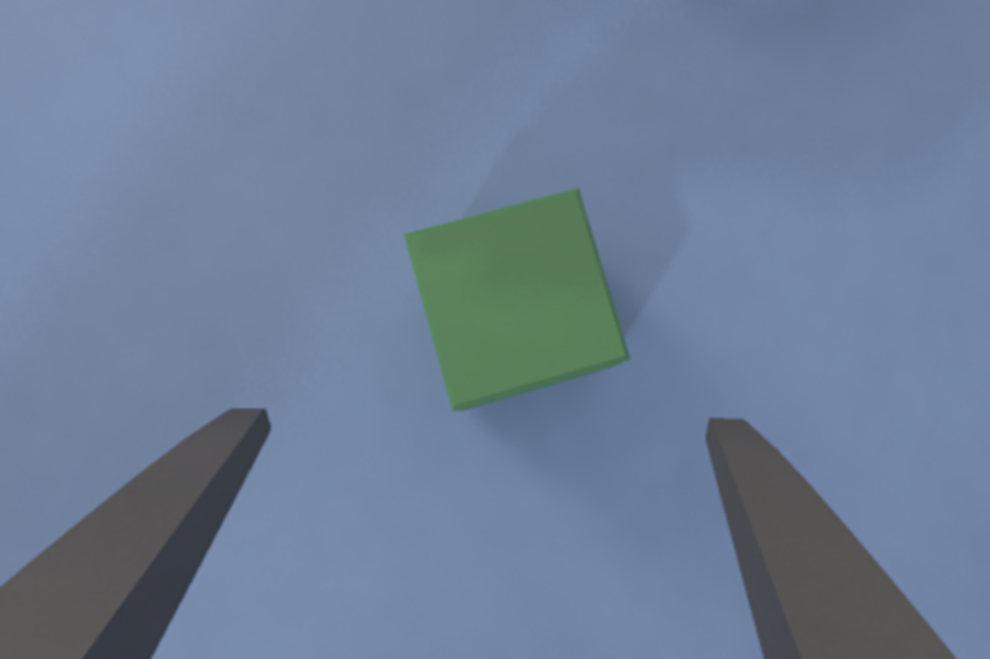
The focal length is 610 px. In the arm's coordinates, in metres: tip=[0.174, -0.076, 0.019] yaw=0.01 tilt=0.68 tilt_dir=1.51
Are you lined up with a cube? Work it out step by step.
Cube: pixel (515, 300)
Spot straight below the gripper: (500, 414)
Offset right in the picture ≈ 0.004 m
Offset up in the picture ≈ 0.028 m
Picture right, in the arm's axes = (cos(yaw), sin(yaw)) = (cos(0.01), sin(0.01)) = (1.000, 0.010)
Picture up, in the arm's axes = (-sin(yaw), cos(yaw)) = (-0.010, 1.000)
Move = offset right × picture right + offset up × picture up = 0.004 × (1.000, 0.010) + 0.028 × (-0.010, 1.000) = (0.004, 0.028) m
Target = tip + move = (0.174, -0.076) + (0.004, 0.028) = (0.178, -0.048) m
Distance to move = √(0.004² + 0.028²) = 0.028 m
Lined up (within 0.02 m)? 0.028 ≥ 0.02, so no
